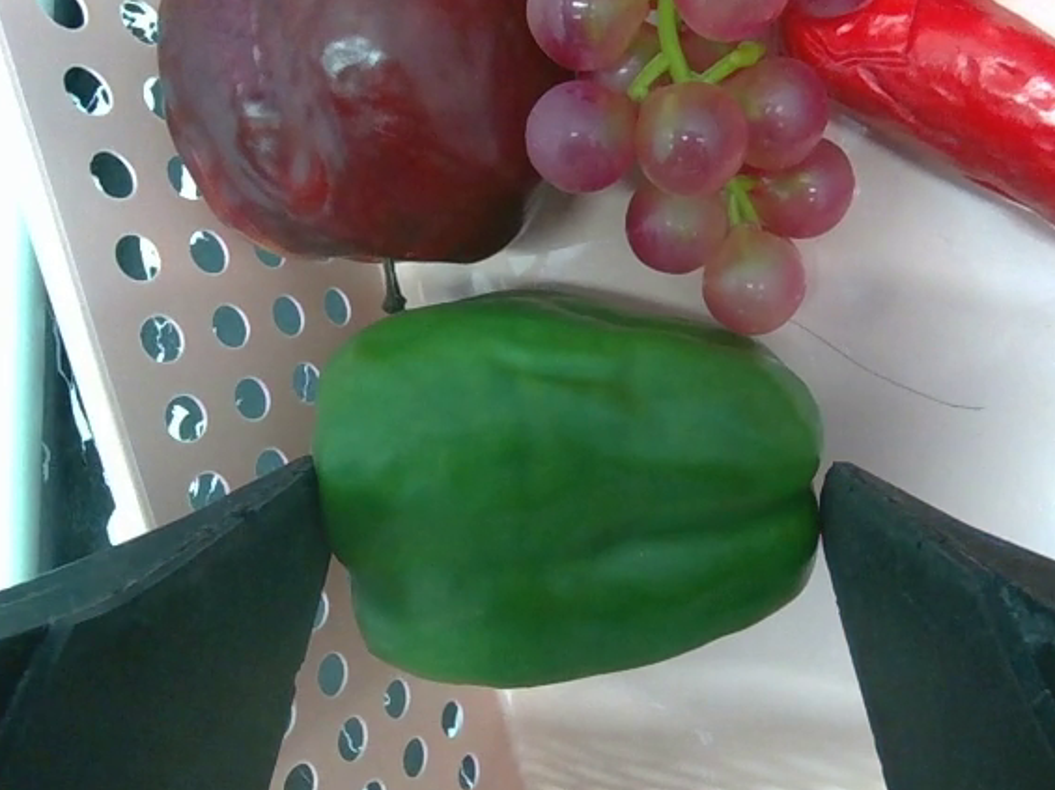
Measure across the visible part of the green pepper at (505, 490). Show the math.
Real size ~ 8.3 cm
Edges: (324, 522), (819, 436)
Size in pixels = sqrt((819 - 324)**2 + (522 - 436)**2) = 502 px
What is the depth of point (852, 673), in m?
0.18
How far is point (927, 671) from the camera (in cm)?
10.5
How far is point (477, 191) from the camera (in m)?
0.14
